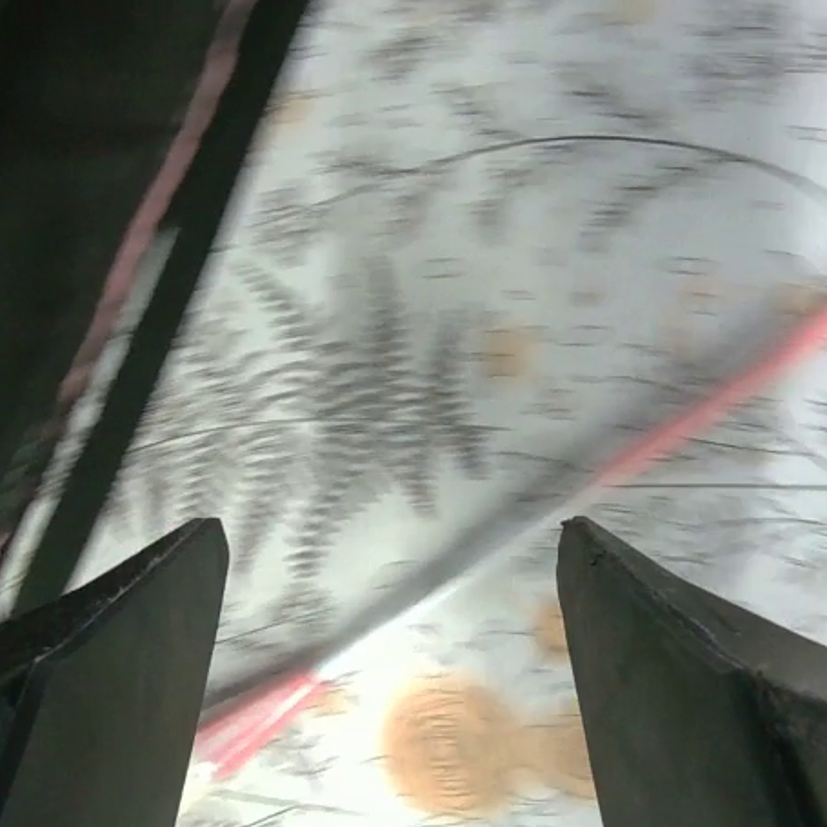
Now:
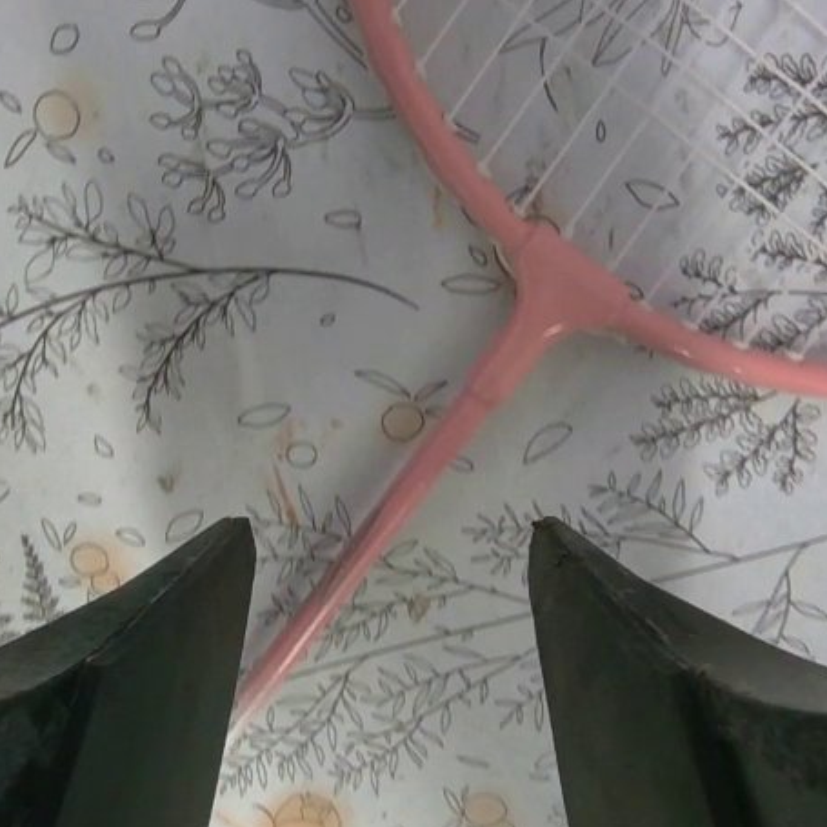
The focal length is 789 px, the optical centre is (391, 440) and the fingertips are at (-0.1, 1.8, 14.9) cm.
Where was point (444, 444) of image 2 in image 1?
out of view
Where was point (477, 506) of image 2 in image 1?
out of view
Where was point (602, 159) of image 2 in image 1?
out of view
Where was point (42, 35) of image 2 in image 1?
out of view
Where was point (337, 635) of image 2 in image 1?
[671, 460]
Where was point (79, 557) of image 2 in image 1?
[490, 338]
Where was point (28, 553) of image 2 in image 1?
[450, 325]
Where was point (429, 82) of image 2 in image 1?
out of view
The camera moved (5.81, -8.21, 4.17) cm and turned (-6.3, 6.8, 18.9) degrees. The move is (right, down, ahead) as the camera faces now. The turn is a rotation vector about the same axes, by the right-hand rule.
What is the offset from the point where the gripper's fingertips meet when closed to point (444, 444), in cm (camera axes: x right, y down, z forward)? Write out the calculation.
Same point in image 1: out of view, so can't triangulate
Depth: about 16.0 cm
Right of the camera = (x - centre x) * depth / focal length = (444 - 391) * 16.0 / 789 = 1.1 cm
Down from the camera = (y - centre y) * depth / focal length = (444 - 440) * 16.0 / 789 = 0.1 cm
Offset = (right, down, depth) - fingertips = (1.1, 0.1, 16.0) - (-0.1, 1.8, 14.9) = (1.2, -1.7, 1.1) cm
Between the fingers? no
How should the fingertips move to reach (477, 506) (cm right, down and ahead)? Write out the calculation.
Same point in image 1: out of view, so can't triangulate
Depth: about 16.5 cm
Right of the camera = (x - centre x) * depth / focal length = (477 - 391) * 16.5 / 789 = 1.8 cm
Down from the camera = (y - centre y) * depth / focal length = (506 - 440) * 16.5 / 789 = 1.4 cm
Offset = (right, down, depth) - fingertips = (1.8, 1.4, 16.5) - (-0.1, 1.8, 14.9) = (1.9, -0.4, 1.6) cm
Between the fingers? maybe
